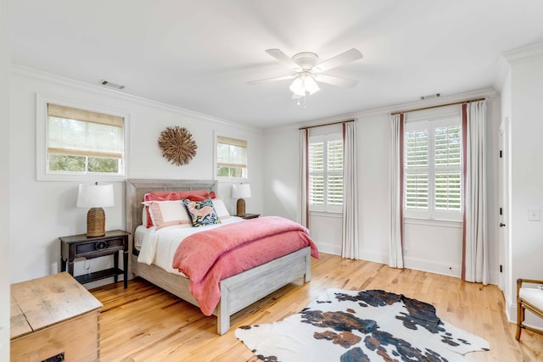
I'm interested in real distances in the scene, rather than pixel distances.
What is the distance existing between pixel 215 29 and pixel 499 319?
12.6 feet

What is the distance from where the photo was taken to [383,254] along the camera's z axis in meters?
4.39

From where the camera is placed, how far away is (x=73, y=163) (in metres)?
3.27

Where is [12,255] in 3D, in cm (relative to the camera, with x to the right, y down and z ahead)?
(-279, 80, 278)

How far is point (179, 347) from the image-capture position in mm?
2182

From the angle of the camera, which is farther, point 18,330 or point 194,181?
point 194,181

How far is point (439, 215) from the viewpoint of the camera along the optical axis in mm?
3875

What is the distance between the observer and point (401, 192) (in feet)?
13.6

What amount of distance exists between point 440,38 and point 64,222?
4.41m

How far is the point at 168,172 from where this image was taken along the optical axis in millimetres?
4219

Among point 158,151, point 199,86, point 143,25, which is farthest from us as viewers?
point 158,151

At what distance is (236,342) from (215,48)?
2659mm

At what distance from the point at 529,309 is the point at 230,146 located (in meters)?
4.70

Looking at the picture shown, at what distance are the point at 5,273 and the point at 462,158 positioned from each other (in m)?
4.62

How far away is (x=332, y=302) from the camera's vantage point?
296 cm

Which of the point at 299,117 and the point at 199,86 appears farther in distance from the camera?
the point at 299,117

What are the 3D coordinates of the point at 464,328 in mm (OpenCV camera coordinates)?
(1834, 1403, 2459)

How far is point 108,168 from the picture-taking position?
359 cm

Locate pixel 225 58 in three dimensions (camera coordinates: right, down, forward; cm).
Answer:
(-47, -124, 261)

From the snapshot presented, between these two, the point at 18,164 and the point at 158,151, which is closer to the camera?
the point at 18,164

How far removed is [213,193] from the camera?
4.51 meters

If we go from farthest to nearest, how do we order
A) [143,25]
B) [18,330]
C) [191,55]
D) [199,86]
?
[199,86]
[191,55]
[143,25]
[18,330]

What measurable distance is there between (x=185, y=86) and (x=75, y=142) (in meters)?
1.54
